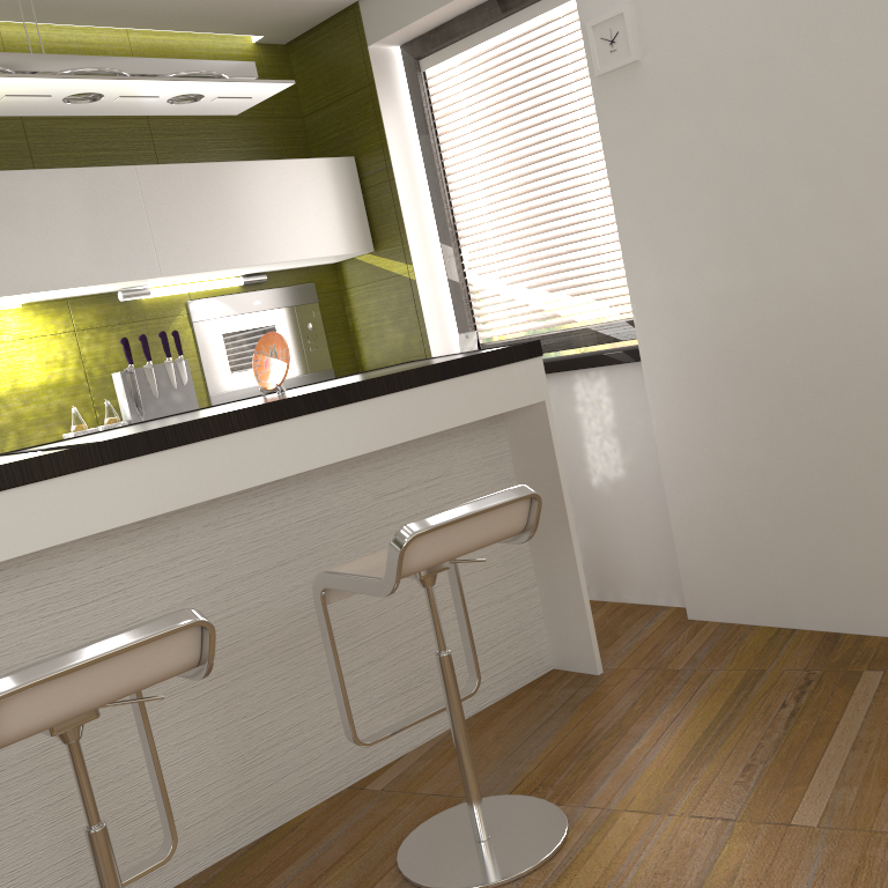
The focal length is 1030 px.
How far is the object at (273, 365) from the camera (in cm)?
317.1
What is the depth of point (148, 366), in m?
4.104
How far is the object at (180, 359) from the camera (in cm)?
420.5
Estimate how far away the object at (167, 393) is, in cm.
417.2
